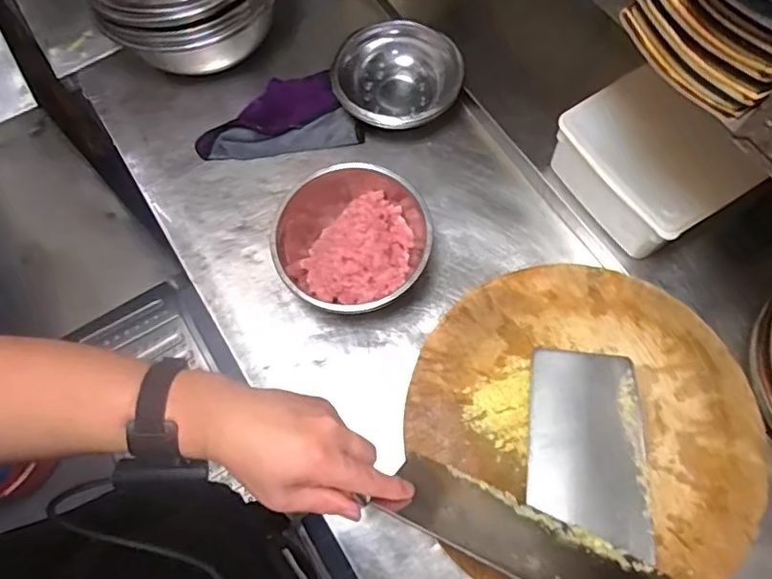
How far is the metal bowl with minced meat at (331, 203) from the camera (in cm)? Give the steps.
Edges: (270, 239), (433, 238)
Real span ≈ 20.4 cm
Apparent span = √((433 - 270)² + (239 - 238)²) = 163 px
Focal length ≈ 560 px
Depth = focal length × real span / apparent span = 560 × 20.4 / 163 = 70.1 cm
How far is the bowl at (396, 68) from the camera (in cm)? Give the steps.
Edges: (330, 74), (464, 74)
Real span ≈ 18.8 cm
Apparent span = 464 - 330 = 134 px
Depth = focal length × real span / apparent span = 560 × 18.8 / 134 = 78.6 cm
